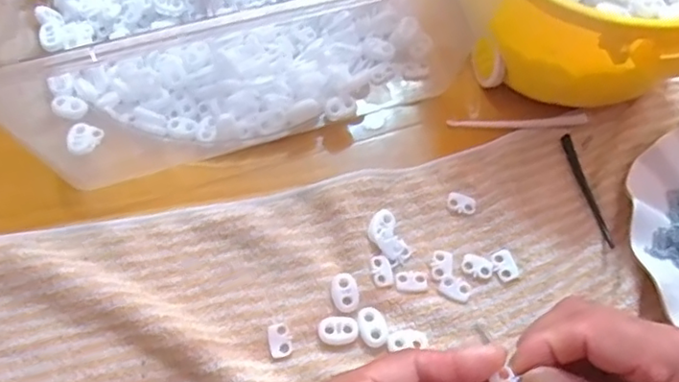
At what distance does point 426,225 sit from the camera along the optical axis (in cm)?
37.6

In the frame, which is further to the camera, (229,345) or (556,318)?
(229,345)

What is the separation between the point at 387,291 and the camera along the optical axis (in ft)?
1.150

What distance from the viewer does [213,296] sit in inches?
13.75

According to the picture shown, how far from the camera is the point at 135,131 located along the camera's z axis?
1.274 ft

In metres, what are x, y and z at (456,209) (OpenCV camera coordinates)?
(0.074, 0.012, 0.380)

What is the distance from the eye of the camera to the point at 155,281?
349 mm

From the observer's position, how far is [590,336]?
265 millimetres

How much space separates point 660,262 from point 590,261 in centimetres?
4.0

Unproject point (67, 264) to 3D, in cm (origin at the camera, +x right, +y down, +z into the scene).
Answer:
(-15.6, 4.2, 34.6)

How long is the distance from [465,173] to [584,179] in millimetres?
77

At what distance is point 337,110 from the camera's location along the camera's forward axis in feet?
1.281

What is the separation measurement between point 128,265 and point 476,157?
229 millimetres

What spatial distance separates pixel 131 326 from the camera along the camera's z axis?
0.328 m

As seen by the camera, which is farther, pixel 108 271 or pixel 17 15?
pixel 17 15

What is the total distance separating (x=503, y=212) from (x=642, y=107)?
136mm

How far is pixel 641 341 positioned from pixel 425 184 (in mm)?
165

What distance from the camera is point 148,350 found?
12.91 inches

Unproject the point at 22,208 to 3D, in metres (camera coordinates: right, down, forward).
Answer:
(-0.202, 0.011, 0.384)

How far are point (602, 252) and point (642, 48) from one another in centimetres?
12.1

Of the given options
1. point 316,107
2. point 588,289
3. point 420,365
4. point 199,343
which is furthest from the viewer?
point 316,107

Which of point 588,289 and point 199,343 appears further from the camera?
point 588,289

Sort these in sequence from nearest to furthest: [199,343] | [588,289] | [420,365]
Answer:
[420,365] < [199,343] < [588,289]
